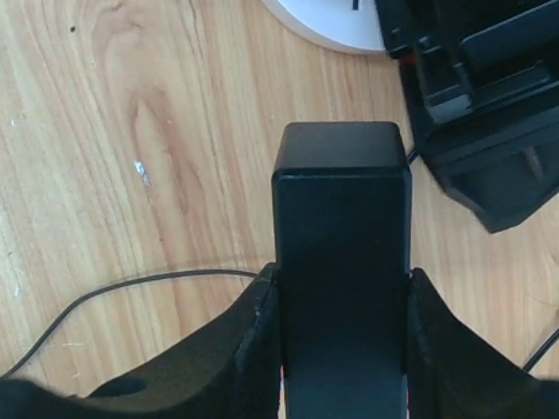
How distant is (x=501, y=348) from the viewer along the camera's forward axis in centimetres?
27.8

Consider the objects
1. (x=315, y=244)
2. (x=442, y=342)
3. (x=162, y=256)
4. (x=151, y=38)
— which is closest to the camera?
(x=442, y=342)

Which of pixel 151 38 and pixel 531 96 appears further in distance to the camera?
pixel 151 38

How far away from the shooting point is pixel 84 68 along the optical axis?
0.743 ft

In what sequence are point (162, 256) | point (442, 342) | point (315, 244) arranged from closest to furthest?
point (442, 342), point (315, 244), point (162, 256)

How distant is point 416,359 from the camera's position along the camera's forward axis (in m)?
0.085

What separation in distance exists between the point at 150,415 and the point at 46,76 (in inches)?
7.89

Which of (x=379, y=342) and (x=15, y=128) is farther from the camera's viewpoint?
(x=15, y=128)

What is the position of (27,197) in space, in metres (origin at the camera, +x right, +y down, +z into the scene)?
(-0.093, -0.005, 0.235)

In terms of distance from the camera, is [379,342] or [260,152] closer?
[379,342]

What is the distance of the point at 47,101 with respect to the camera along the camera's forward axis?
0.747 ft

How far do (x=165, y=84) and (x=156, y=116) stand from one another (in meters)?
0.013

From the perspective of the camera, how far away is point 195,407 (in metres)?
0.065

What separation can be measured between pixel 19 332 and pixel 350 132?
17.4 centimetres

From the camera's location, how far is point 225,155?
240 millimetres

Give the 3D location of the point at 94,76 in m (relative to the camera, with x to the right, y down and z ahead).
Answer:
(-0.067, -0.050, 0.227)

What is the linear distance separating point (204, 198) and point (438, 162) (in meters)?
0.130

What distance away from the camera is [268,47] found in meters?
0.232

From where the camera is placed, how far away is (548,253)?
0.883ft

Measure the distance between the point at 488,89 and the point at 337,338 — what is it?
65 mm

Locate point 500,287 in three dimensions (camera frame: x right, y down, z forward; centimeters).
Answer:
(10.8, 3.8, 27.0)

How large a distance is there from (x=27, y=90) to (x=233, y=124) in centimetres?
7.4

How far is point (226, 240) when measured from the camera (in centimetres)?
24.8
